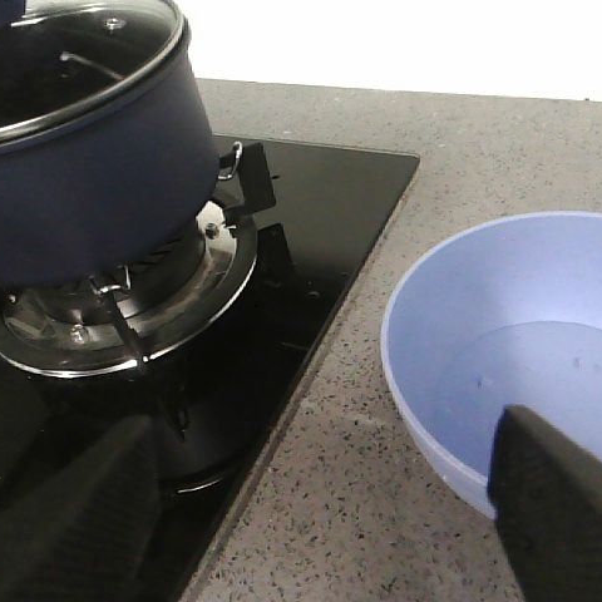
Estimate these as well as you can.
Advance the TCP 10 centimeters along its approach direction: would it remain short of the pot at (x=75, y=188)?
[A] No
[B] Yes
[B] Yes
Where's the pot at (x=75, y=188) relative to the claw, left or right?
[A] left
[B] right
[A] left
